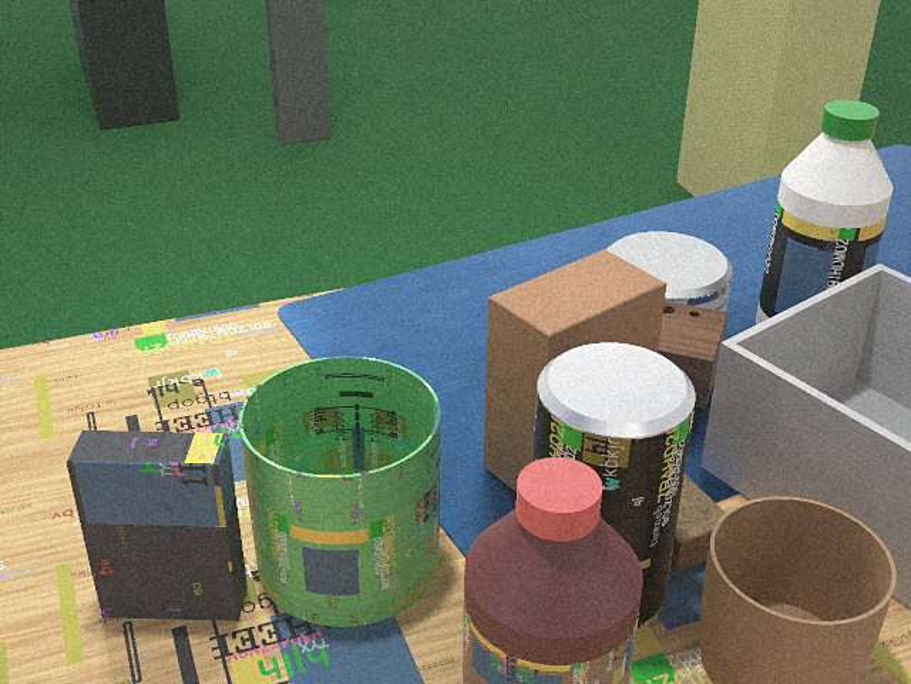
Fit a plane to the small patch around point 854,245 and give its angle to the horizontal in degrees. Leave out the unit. 90
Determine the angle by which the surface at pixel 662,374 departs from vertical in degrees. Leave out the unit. 90
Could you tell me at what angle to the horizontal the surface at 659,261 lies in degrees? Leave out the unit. 0
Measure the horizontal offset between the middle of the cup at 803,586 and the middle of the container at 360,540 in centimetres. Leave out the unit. 20.6
